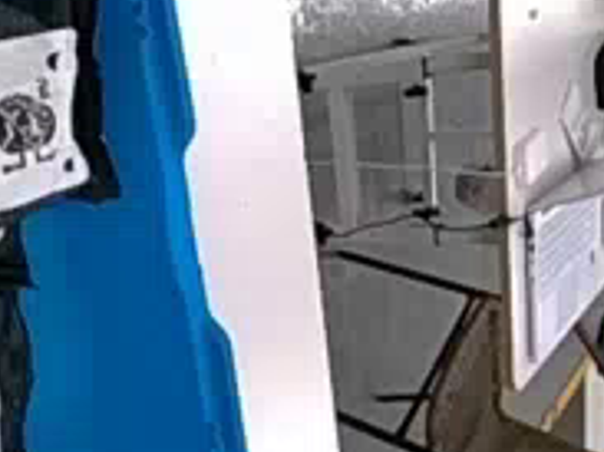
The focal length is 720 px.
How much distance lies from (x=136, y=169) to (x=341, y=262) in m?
1.755

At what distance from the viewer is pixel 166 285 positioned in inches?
11.72

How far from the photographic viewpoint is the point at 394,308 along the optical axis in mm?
2315

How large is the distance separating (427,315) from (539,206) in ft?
4.962

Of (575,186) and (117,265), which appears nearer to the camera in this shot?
(117,265)

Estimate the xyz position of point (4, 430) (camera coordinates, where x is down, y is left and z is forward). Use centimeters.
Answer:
(8.3, 12.0, 27.2)

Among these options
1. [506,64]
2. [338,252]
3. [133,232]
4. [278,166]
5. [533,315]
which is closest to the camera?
[133,232]

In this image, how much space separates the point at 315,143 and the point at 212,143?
1460 mm

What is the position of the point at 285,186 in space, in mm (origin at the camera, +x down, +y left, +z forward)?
(-26, 13, 471)

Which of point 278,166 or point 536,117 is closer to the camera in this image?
point 278,166

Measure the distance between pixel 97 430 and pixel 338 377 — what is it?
5.795 feet

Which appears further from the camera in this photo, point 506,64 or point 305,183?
point 506,64

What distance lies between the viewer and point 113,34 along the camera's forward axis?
27.1 cm

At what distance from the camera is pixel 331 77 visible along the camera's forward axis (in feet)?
4.094

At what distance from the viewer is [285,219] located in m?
0.473

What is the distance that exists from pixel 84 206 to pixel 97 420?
110mm

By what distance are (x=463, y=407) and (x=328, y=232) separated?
682 mm

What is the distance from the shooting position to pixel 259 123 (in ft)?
1.455

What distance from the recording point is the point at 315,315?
1.670ft

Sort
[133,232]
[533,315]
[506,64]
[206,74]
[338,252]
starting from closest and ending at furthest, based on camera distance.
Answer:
[133,232]
[206,74]
[506,64]
[533,315]
[338,252]

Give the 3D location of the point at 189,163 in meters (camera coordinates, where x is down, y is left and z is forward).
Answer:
(-0.035, 0.063, 0.394)

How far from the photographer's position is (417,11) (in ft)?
7.595

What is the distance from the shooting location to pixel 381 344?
2263 millimetres
